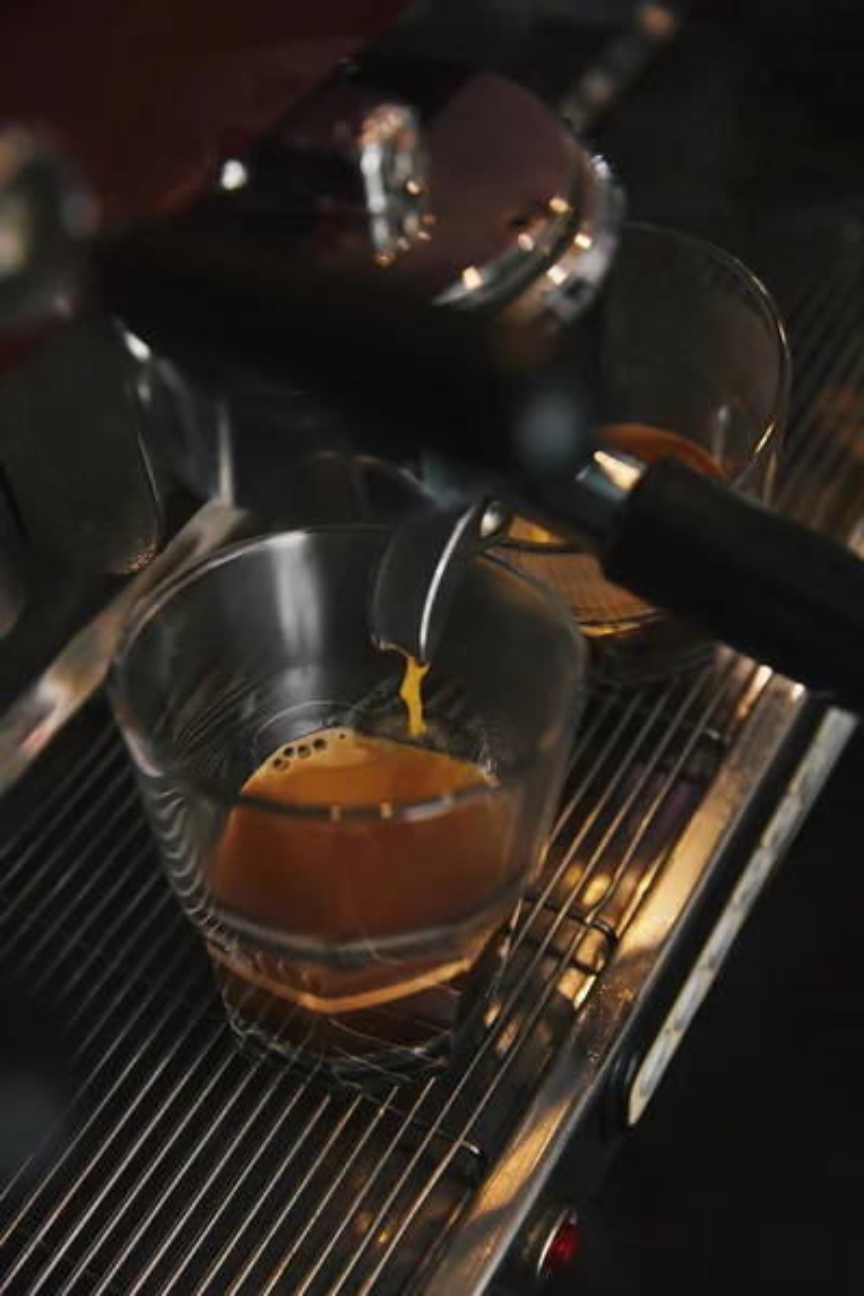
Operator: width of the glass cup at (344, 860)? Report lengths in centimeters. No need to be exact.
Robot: 7
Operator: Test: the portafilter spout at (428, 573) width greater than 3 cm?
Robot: no
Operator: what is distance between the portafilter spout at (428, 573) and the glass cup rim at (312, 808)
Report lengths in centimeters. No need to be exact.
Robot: 5
